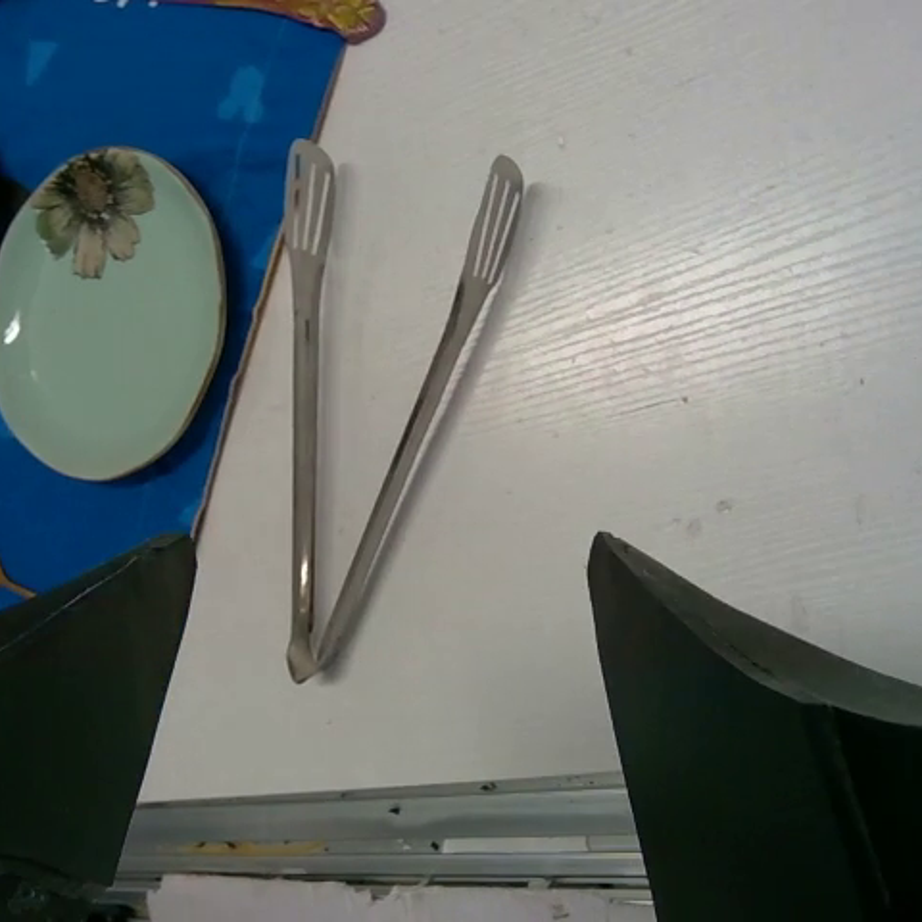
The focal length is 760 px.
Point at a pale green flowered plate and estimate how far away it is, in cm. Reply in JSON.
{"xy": [106, 302], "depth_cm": 46.1}
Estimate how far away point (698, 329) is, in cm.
31.8
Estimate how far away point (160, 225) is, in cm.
44.0
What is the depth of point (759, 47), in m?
0.307
